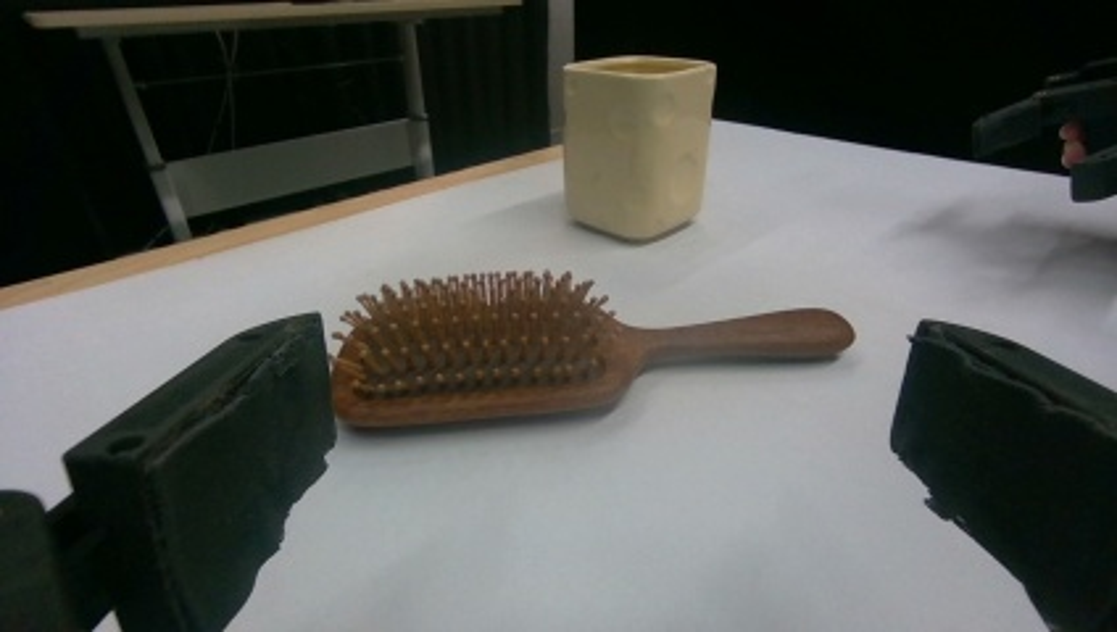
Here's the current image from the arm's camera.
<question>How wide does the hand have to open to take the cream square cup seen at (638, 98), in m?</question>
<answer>I'd estimate 0.097 m.</answer>
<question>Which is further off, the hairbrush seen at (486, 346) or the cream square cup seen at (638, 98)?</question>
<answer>The cream square cup is farther.</answer>
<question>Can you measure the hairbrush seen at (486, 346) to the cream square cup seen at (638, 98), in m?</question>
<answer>approx 0.199 m</answer>
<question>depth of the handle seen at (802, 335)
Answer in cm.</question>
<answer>About 26.5 cm.</answer>
